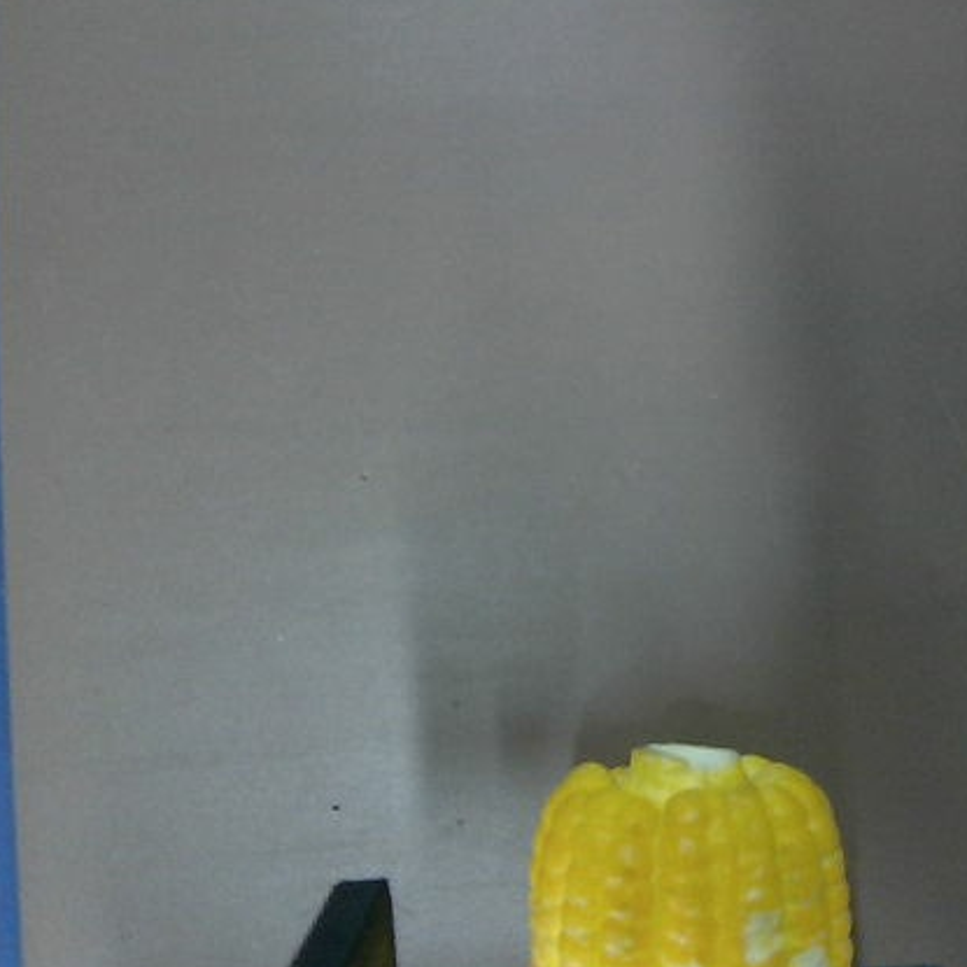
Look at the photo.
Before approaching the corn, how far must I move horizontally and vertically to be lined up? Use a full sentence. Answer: To point right at the corn, I need to shift 0.4 cm to the left and 0.6 cm up.
